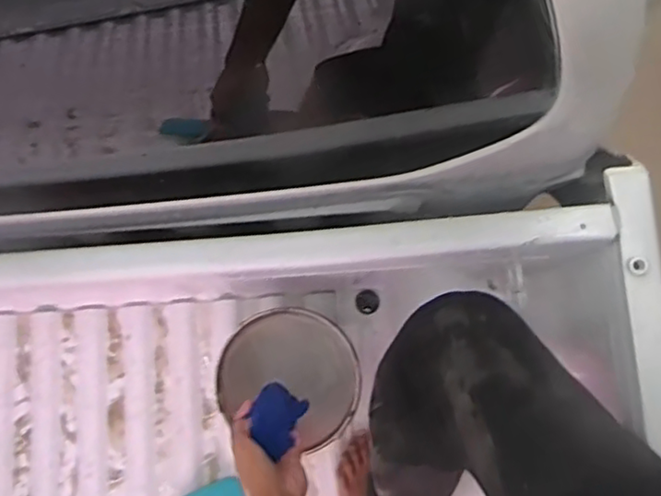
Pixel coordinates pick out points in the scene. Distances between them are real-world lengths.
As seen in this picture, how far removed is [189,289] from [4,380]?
0.343m

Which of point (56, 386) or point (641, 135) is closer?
point (56, 386)

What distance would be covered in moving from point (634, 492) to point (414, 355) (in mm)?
232

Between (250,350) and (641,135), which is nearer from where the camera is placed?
(250,350)

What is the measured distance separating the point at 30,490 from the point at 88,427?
13.0 cm

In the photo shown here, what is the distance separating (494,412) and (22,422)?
2.762 feet

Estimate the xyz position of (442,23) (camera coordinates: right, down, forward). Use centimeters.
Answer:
(13.0, -26.0, 76.3)

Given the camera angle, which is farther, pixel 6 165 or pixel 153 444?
pixel 153 444

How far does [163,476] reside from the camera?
1.076 metres

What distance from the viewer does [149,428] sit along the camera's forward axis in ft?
3.556

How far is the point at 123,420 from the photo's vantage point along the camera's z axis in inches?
43.17

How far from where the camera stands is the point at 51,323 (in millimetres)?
1120

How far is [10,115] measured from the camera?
646 millimetres

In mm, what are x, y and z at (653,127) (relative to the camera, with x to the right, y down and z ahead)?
(1063, -396, 2166)

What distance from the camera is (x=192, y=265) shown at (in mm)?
1109

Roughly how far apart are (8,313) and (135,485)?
36.6cm

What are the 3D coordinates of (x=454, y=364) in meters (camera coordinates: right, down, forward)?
(0.119, 0.112, 0.630)

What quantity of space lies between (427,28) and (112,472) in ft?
2.772

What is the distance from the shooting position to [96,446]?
3.597 ft

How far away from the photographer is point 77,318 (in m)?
1.131

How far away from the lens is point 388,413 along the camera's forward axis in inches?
28.98

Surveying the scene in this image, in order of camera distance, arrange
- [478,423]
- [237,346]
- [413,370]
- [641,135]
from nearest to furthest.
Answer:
[478,423]
[413,370]
[237,346]
[641,135]

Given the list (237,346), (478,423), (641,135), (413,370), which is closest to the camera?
(478,423)
